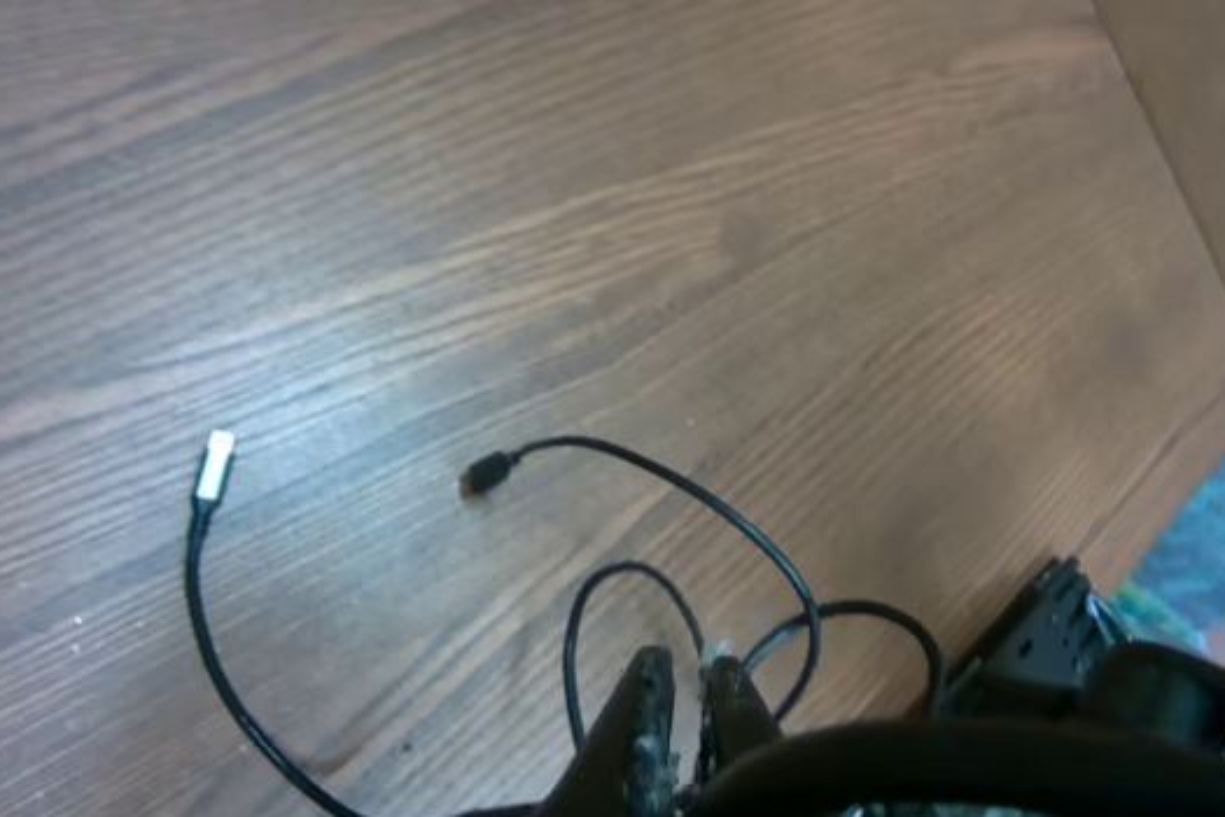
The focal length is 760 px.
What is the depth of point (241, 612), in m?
0.316
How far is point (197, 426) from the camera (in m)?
0.320
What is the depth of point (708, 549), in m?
0.426
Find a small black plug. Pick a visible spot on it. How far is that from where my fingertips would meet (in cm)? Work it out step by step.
Where the fingertips would meet: pixel (692, 689), depth ≈ 9.5 cm
Small black plug: pixel (488, 470), depth ≈ 37.3 cm
Forward = object depth - fingertip depth = 37.3 - 9.5 = 27.8 cm
Right of the fingertips ≈ -10.3 cm
Down from the fingertips ≈ -1.0 cm
Distance = sqrt(forward^2 + right^2 + down^2) = sqrt(27.8^2 + (-10.3)^2 + (-1.0)^2) = 29.7 cm
